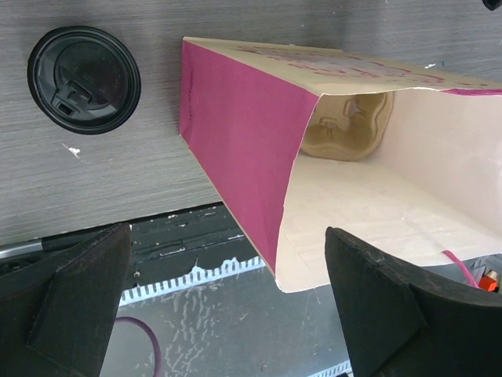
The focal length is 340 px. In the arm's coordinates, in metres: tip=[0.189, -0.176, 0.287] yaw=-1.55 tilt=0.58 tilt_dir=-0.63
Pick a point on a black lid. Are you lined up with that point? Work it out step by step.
Black lid: pixel (84, 76)
Going straight down, the gripper lands at: (140, 114)
Error right in the picture ~ -0.051 m
Error up in the picture ~ 0.047 m
Picture right, in the arm's axes = (cos(yaw), sin(yaw)) = (cos(-1.55), sin(-1.55)) = (0.021, -1.000)
Picture up, in the arm's axes = (-sin(yaw), cos(yaw)) = (1.000, 0.021)
Move = error right * picture right + error up * picture up = -0.051 * (0.021, -1.000) + 0.047 * (1.000, 0.021) = (0.046, 0.052) m
Target = tip + move = (0.189, -0.176) + (0.046, 0.052) = (0.235, -0.124) m
Distance to move = sqrt(0.046**2 + 0.052**2) = 0.069 m
Lined up (within 0.02 m)? 0.069 >= 0.02, so no
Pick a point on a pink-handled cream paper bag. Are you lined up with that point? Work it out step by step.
Pink-handled cream paper bag: pixel (402, 153)
Going straight down, the gripper lands at: (140, 114)
Error right in the picture ~ 0.247 m
Error up in the picture ~ -0.032 m
Picture right, in the arm's axes = (cos(yaw), sin(yaw)) = (cos(-1.55), sin(-1.55)) = (0.021, -1.000)
Picture up, in the arm's axes = (-sin(yaw), cos(yaw)) = (1.000, 0.021)
Move = error right * picture right + error up * picture up = 0.247 * (0.021, -1.000) + (-0.032) * (1.000, 0.021) = (-0.027, -0.248) m
Target = tip + move = (0.189, -0.176) + (-0.027, -0.248) = (0.162, -0.424) m
Distance to move = sqrt((-0.027)**2 + (-0.248)**2) = 0.249 m
Lined up (within 0.02 m)? 0.249 >= 0.02, so no
